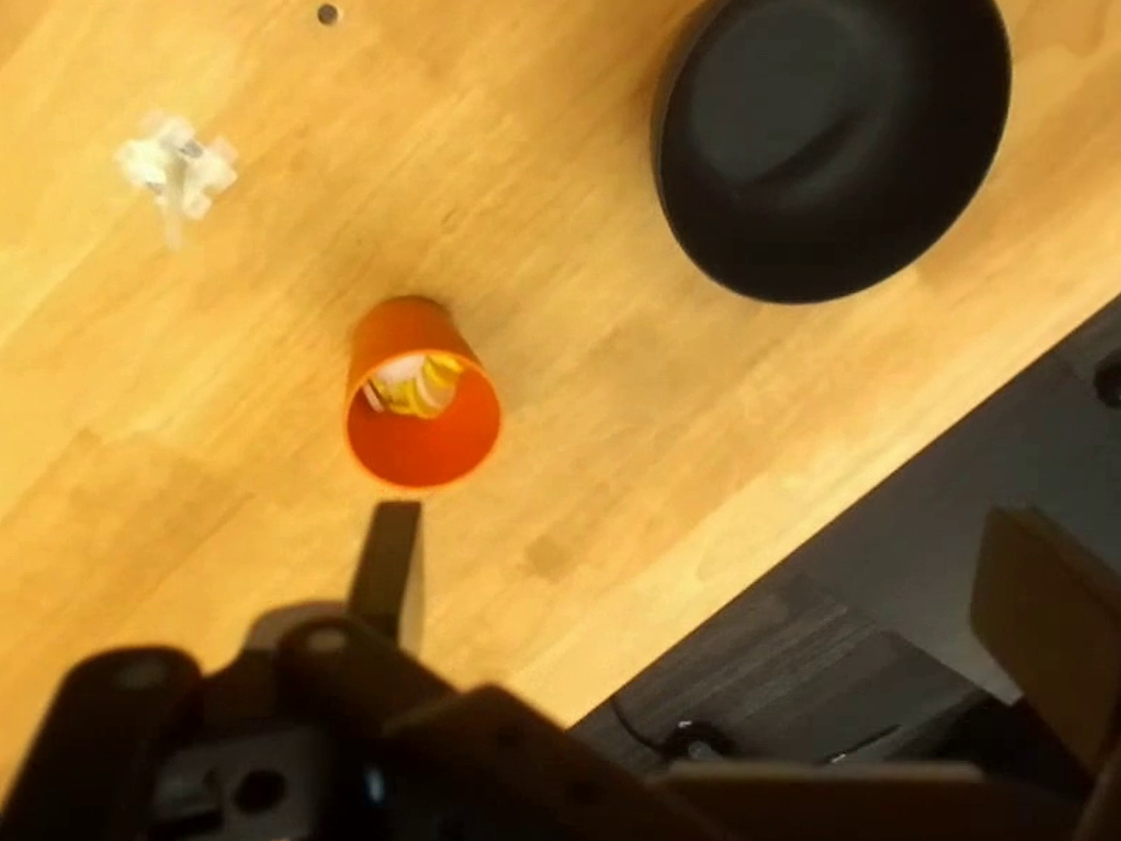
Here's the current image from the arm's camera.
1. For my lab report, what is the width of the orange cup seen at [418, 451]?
The orange cup seen at [418, 451] measures 7.5cm across.
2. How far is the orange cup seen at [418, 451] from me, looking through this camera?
Measured from the camera, the orange cup seen at [418, 451] is 52.2cm away.
